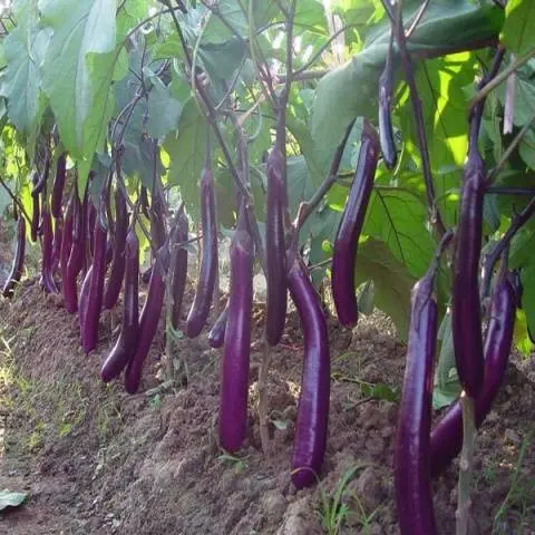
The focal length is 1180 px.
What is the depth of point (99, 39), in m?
1.285
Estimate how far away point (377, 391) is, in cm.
181.8
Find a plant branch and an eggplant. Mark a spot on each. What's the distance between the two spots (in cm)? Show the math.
Plant branch: at (326, 183), depth: about 143.6 cm
Eggplant: at (311, 375), depth: about 139.4 cm
Gap across the image: about 22.9 cm
Depth gap = 143.6 - 139.4 = 4.2 cm
Distance = sqrt(gap across the image^2 + depth gap^2) = sqrt(22.9^2 + 4.2^2) = 23.3 cm
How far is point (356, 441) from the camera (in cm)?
169.5
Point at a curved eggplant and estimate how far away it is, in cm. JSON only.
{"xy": [236, 340], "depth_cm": 144.4}
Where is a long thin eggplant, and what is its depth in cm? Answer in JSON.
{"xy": [469, 279], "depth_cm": 116.0}
